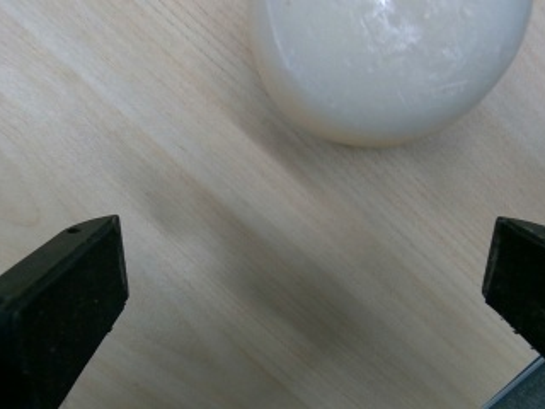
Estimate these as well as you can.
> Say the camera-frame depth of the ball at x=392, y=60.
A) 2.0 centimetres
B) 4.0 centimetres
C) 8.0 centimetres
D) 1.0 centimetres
C
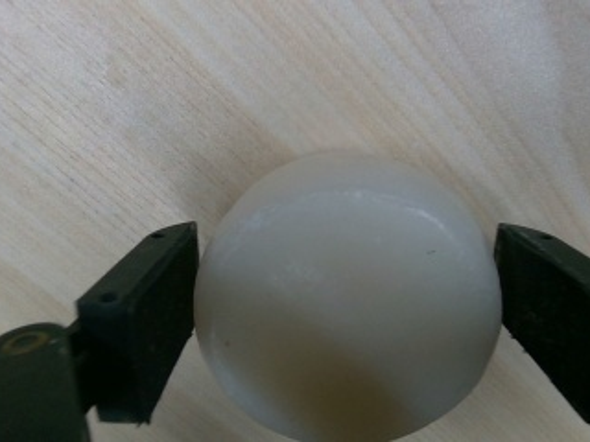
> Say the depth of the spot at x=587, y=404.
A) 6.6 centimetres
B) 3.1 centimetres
A
